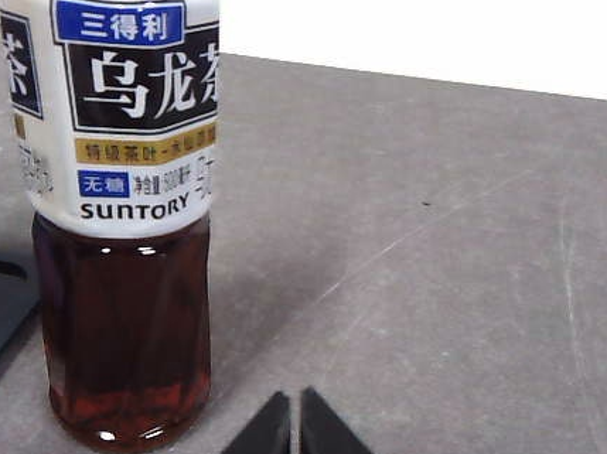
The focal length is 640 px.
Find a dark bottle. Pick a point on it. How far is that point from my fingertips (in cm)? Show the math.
Where the fingertips would meet: at (296, 411), depth ≈ 12.3 cm
Dark bottle: at (108, 2), depth ≈ 15.9 cm
Forward = object depth − fingertip depth = 15.9 − 12.3 = 3.6 cm
Right of the fingertips ≈ -4.6 cm
Down from the fingertips ≈ -9.3 cm
Distance = √(forward² + right² + down²) = √(3.6² + (-4.6)² + (-9.3)²) = 11.0 cm
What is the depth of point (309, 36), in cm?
67.1
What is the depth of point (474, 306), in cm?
35.1
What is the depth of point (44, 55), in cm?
16.7
